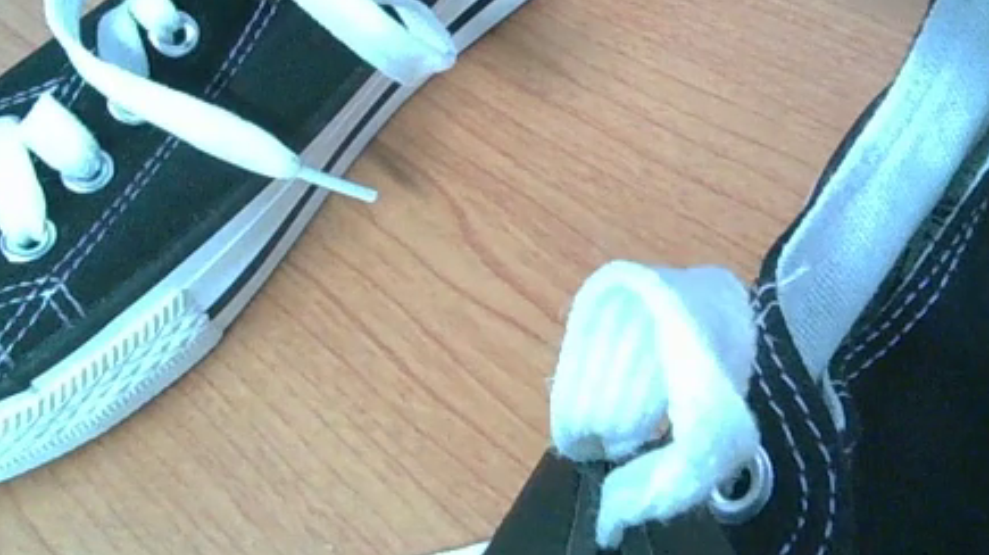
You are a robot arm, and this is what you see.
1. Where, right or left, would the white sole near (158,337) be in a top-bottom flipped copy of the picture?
Left
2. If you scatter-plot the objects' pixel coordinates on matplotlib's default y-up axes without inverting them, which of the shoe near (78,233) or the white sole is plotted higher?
The white sole
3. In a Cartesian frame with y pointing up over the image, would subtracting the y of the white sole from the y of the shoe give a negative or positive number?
Positive
